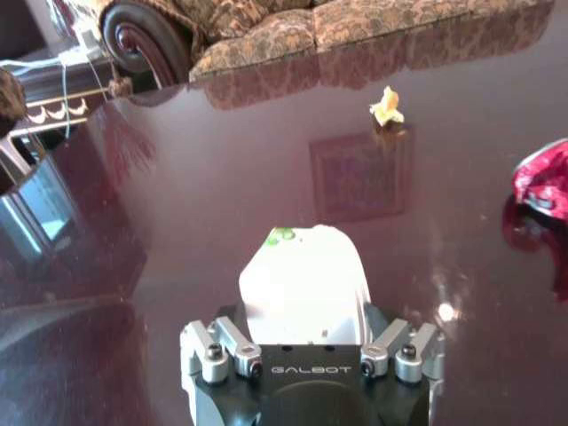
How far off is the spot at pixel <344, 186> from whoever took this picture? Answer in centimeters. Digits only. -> 39.4
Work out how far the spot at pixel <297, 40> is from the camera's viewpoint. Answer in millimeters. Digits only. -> 1153
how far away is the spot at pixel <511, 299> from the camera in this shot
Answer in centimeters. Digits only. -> 24.8
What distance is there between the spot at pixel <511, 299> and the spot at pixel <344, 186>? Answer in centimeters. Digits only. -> 20.4
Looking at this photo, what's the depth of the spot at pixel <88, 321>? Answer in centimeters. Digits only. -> 31.9
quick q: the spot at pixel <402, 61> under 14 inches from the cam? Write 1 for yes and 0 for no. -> 0
